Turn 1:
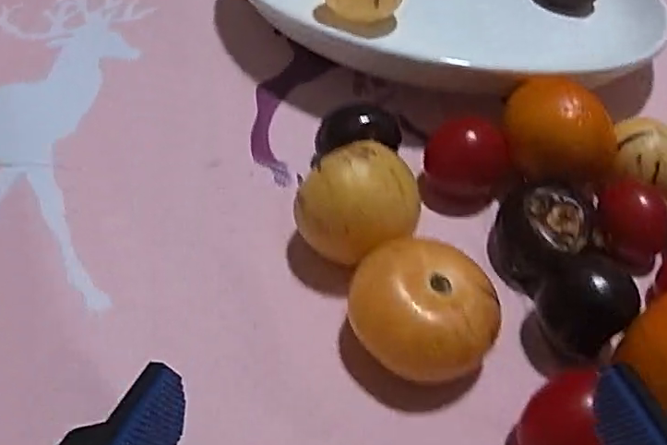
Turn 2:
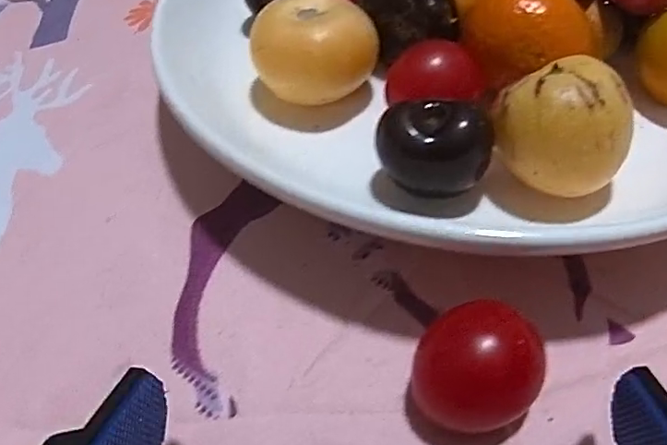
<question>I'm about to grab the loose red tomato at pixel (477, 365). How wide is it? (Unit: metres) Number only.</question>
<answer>0.030</answer>
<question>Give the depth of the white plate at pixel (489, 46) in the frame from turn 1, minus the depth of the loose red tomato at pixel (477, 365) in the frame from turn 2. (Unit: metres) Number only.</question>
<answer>0.165</answer>
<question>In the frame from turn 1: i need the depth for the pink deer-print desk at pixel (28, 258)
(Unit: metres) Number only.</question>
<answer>0.174</answer>
